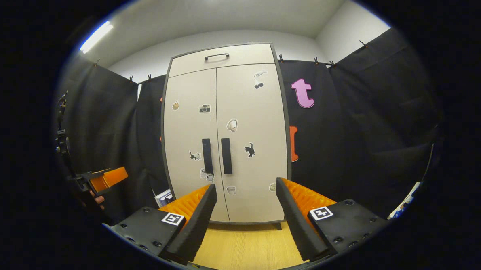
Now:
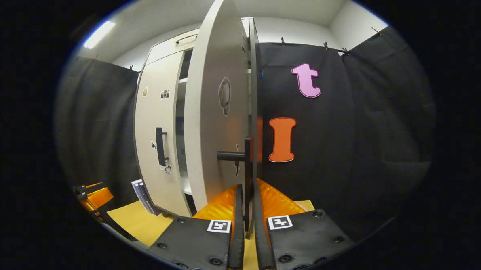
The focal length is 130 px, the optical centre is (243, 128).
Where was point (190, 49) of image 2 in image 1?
[223, 67]
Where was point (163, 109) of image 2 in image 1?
[205, 123]
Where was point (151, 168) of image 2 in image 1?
[187, 178]
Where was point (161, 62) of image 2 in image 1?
[190, 77]
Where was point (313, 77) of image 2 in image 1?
[307, 90]
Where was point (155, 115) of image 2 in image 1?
[194, 127]
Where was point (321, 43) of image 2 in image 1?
[312, 58]
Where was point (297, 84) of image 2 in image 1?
[295, 97]
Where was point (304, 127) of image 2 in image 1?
[303, 132]
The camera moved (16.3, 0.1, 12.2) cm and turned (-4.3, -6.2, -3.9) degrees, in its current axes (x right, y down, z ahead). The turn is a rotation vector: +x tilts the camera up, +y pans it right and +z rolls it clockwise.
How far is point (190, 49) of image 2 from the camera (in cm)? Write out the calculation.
In image 1: (223, 67)
Lens distortion: too large to triangulate
Depth ≈ 34.4 cm
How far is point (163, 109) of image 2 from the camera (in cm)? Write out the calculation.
In image 1: (205, 123)
Lens distortion: too large to triangulate
Depth ≈ 36.4 cm
